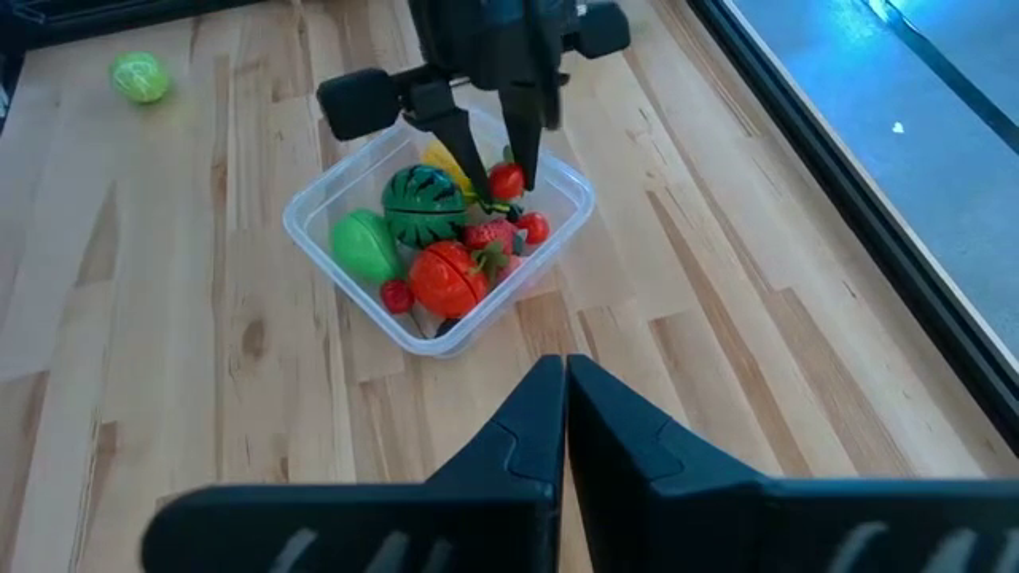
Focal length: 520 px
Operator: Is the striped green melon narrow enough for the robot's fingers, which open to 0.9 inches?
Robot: No.
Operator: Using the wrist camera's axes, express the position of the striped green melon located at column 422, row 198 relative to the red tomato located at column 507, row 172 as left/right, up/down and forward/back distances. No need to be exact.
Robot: Left by 2 inches, down by 1 inch, forward by 1 inch.
